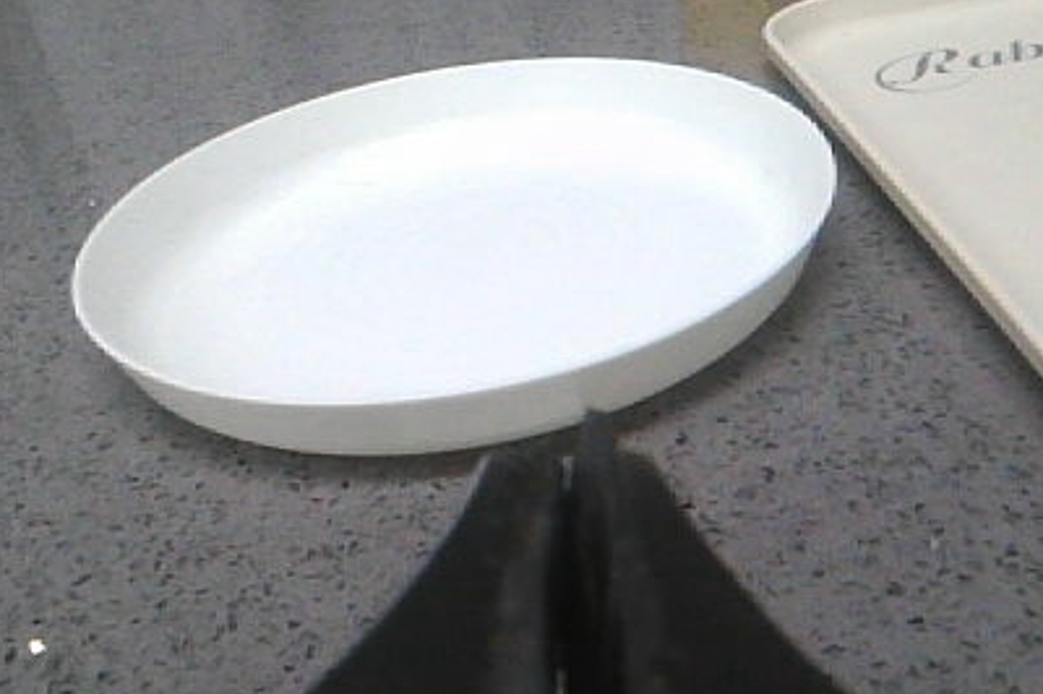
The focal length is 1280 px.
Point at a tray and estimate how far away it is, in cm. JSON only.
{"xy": [486, 251], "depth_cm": 32.8}
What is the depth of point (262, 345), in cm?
29.7
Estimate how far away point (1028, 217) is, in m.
0.301
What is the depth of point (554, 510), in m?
0.105
